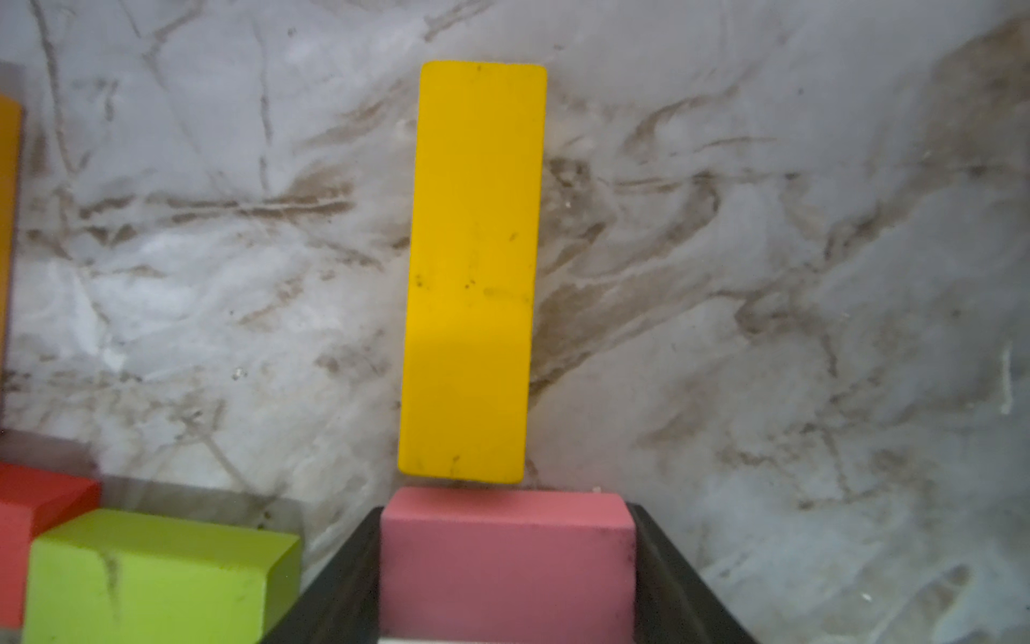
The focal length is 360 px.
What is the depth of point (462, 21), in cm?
9.7
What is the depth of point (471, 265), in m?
0.084
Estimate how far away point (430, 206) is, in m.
0.084
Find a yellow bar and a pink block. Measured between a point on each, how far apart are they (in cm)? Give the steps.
Yellow bar: at (480, 101), depth: about 8.3 cm
Pink block: at (499, 566), depth: about 7.8 cm
Difference across the image: about 9.6 cm
Depth difference = 8.3 - 7.8 = 0.5 cm
Total distance = sqrt(difference across the image^2 + depth difference^2) = sqrt(9.6^2 + 0.5^2) = 9.6 cm
